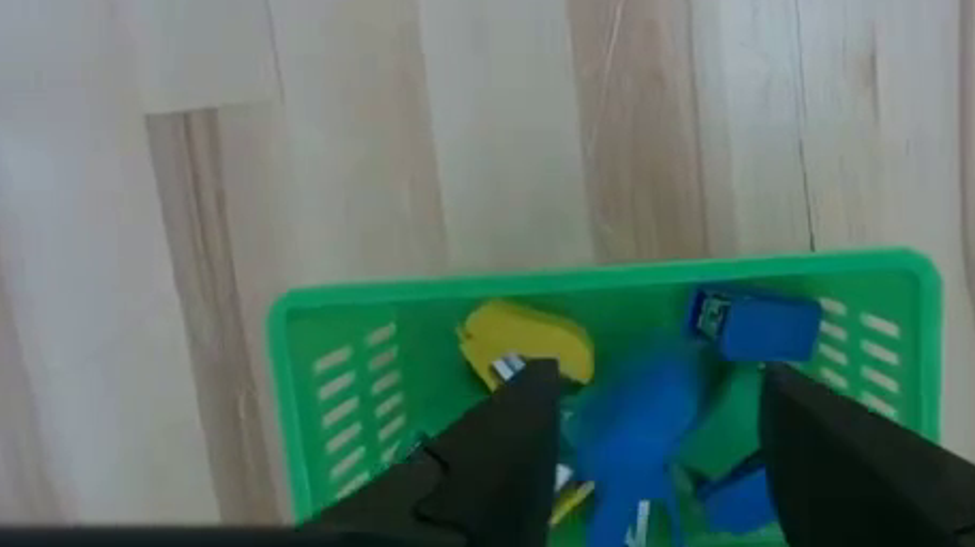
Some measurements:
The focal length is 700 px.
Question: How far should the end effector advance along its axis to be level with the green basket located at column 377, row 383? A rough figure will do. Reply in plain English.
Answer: Along the tool axis, the green basket sits beyond the tool tip by 8 cm.

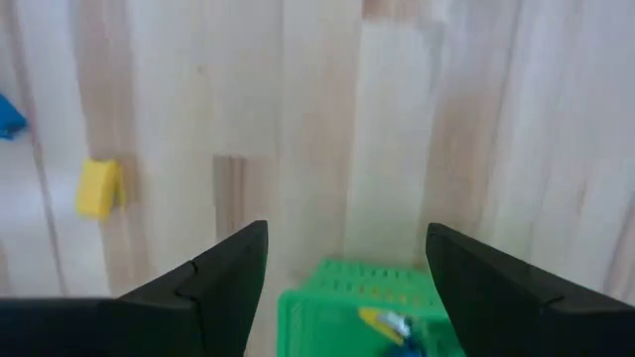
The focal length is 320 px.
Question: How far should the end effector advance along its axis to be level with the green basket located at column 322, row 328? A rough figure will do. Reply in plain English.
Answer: Along the tool axis, the green basket sits beyond the tool tip by 7 cm.

